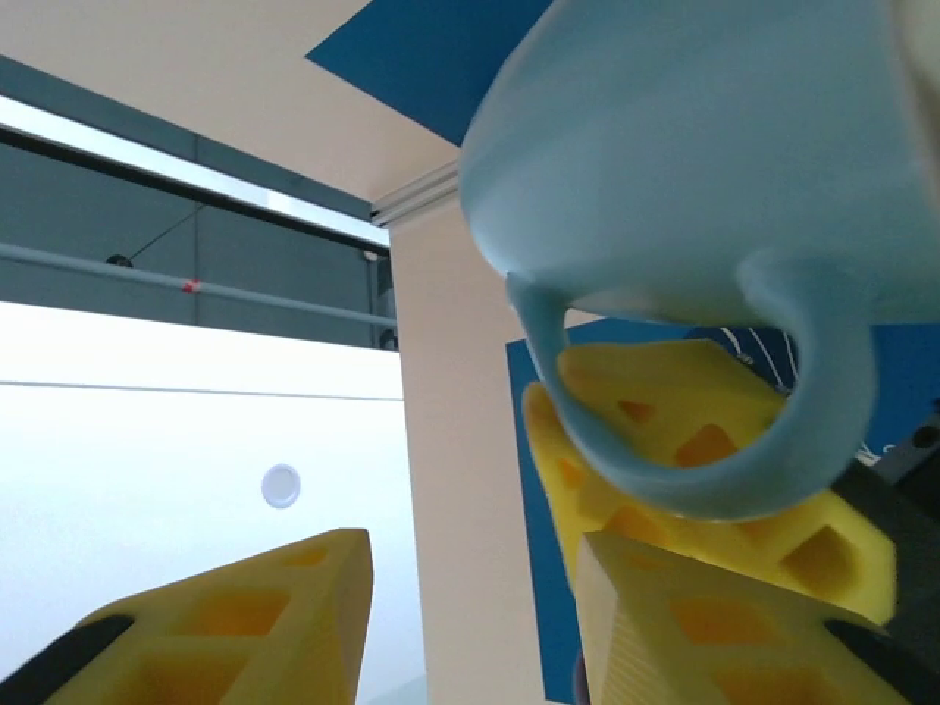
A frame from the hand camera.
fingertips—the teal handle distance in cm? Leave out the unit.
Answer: 6.2
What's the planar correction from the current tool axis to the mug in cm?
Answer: right by 3.1, up by 6.1
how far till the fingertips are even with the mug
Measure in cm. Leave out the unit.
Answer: 0.7
